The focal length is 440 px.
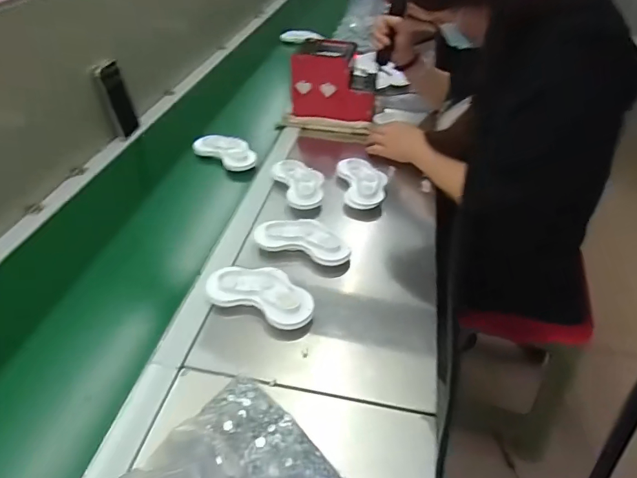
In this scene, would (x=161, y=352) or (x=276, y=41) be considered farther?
(x=276, y=41)

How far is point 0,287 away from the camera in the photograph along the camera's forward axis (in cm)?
65.8

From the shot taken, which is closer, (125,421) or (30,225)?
(125,421)

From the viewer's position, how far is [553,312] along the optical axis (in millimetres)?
1046

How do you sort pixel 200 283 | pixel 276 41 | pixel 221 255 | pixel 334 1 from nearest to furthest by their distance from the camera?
pixel 200 283, pixel 221 255, pixel 276 41, pixel 334 1

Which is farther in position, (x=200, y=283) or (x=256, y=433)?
(x=200, y=283)

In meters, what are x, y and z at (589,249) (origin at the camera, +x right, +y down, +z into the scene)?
(1.295, 0.048, 2.096)

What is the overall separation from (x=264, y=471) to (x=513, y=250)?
2.965ft

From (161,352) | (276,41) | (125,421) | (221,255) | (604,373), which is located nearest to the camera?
(125,421)

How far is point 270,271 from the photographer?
2.025ft

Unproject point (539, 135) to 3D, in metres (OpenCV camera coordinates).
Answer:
(0.489, -0.230, 0.973)

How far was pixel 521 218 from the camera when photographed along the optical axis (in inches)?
41.96

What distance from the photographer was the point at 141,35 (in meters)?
1.230

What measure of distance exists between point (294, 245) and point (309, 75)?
474 millimetres

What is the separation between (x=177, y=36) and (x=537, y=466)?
5.134 feet

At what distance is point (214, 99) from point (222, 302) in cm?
84.6

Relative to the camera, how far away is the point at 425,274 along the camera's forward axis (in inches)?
26.77

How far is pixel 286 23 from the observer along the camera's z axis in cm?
246.1

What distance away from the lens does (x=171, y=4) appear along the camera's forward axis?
4.242 feet

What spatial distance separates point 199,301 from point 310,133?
55.5cm

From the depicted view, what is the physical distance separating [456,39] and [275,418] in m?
0.669

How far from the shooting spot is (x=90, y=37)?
1102mm

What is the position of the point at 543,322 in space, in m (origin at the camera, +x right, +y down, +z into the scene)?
(0.548, 0.202, 1.067)
